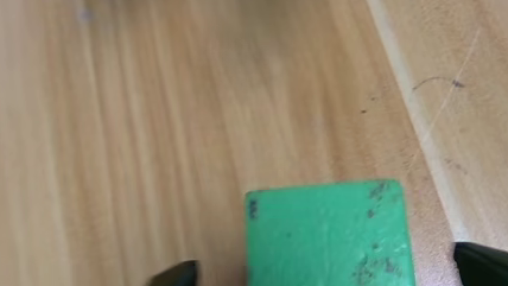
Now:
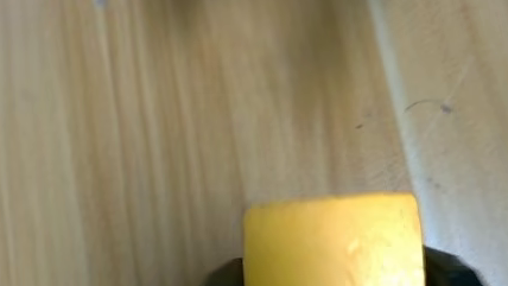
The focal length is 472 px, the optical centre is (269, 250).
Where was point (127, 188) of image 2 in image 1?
[115, 198]
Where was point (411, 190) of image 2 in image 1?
[428, 173]
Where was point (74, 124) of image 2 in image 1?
[58, 137]
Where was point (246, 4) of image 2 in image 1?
[233, 2]
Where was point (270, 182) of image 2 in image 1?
[269, 178]
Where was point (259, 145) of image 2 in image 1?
[255, 141]
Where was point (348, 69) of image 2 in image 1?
[346, 54]
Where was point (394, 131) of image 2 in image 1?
[402, 113]
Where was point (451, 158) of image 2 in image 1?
[470, 135]
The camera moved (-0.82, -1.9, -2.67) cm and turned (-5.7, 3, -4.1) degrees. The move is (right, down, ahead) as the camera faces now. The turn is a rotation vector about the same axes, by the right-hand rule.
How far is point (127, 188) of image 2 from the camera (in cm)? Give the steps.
Same point in image 1: (115, 198)
Lens distortion: small
Corrected for the turn = (115, 198) rotated by (5.7, -3, 4.1) degrees = (90, 136)
Disparity in y = 136 − 188 = -52 px
Pixels from centre = 136 − 250 = -114 px
Depth = (focal length × move down − pixels from centre × move ahead) / disparity = (472 × (-1.9) − (-114) × (-2.67)) / (-52) = (-896.8 − 304.38) / (-52) = -1201.18 / (-52) = 23.1 cm
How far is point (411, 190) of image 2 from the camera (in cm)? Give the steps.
Same point in image 1: (428, 173)
Lens distortion: small
Corrected for the turn = (428, 173) rotated by (5.7, -3, 4.1) degrees = (411, 136)
Disparity in y = 136 − 190 = -54 px
Pixels from centre = 136 − 250 = -114 px
Depth = (focal length × move down − pixels from centre × move ahead) / disparity = (472 × (-1.9) − (-114) × (-2.67)) / (-54) = (-896.8 − 304.38) / (-54) = -1201.18 / (-54) = 22.2 cm
